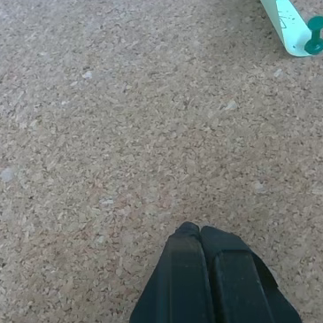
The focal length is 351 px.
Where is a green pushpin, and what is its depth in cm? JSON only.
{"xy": [314, 33], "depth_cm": 13.6}
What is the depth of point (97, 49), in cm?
15.1
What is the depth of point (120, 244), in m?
0.108
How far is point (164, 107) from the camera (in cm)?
13.3
